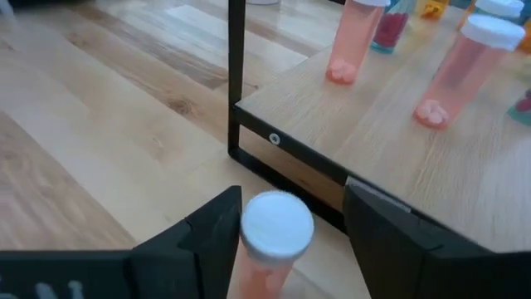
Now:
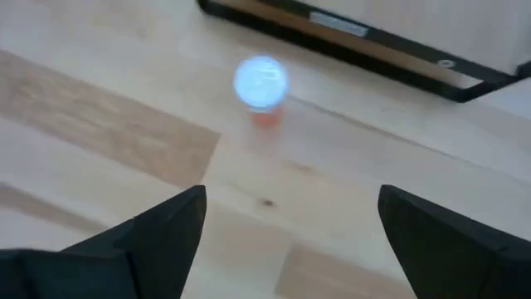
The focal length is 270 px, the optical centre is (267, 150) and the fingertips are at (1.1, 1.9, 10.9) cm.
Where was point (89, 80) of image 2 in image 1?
[78, 178]
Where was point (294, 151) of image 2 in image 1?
out of view
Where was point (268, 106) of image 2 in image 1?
[282, 257]
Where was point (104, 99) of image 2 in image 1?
[78, 198]
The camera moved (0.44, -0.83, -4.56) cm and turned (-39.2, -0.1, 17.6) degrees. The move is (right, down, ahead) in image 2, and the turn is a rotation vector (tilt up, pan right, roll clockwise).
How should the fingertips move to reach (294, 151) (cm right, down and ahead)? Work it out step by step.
Same point in image 1: out of view, so can't triangulate
Depth ≈ 20.0 cm
Right of the camera = (x - centre x) * depth / focal length = (294 - 267) * 20.0 / 270 = 2.0 cm
Down from the camera = (y - centre y) * depth / focal length = (151 - 150) * 20.0 / 270 = 0.1 cm
From the fingertips = (right, down, depth) - fingertips = (2.0, 0.1, 20.0) - (1.1, 1.9, 10.9) = (0.9, -1.8, 9.1) cm
Between the fingers? no
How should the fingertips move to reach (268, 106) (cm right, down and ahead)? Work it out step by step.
Same point in image 1: (282, 257)
Lens distortion: small
Corrected for the turn = (282, 257) rotated by (39.2, 0.1, -17.6) degrees = (284, 58)
Shift in y = 58 - 106 = -48 px
Pixels from centre = 58 - 150 = -92 px
Depth = (focal length * move down - pixels from centre * move ahead) / shift = (270 * (-0.83) - (-92) * (-4.56)) / (-48) = (-224.1 - 419.52) / (-48) = -643.62 / (-48) = 13.4 cm
Right of the camera = (x - centre x) * depth / focal length = (268 - 267) * 13.4 / 270 = 0.0 cm
Down from the camera = (y - centre y) * depth / focal length = (106 - 150) * 13.4 / 270 = -2.2 cm
From the fingertips = (right, down, depth) - fingertips = (0.0, -2.2, 13.4) - (1.1, 1.9, 10.9) = (-1.1, -4.1, 2.5) cm
Between the fingers? no
